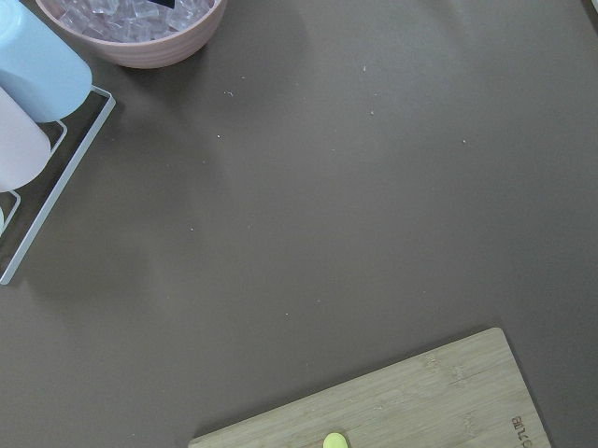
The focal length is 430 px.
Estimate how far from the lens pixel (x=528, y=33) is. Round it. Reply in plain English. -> Close to 57 cm.
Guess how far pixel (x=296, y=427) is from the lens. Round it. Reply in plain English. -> 41 cm from the camera.
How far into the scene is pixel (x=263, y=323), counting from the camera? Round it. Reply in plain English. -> Close to 45 cm.
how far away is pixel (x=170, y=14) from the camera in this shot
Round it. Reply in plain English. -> 47 cm.
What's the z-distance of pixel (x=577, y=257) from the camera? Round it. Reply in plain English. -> Its depth is about 49 cm.
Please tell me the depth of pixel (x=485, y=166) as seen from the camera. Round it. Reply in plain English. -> It's 51 cm away.
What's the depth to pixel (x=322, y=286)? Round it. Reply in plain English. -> 46 cm from the camera.
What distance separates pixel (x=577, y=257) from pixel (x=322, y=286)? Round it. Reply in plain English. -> Approximately 29 cm.
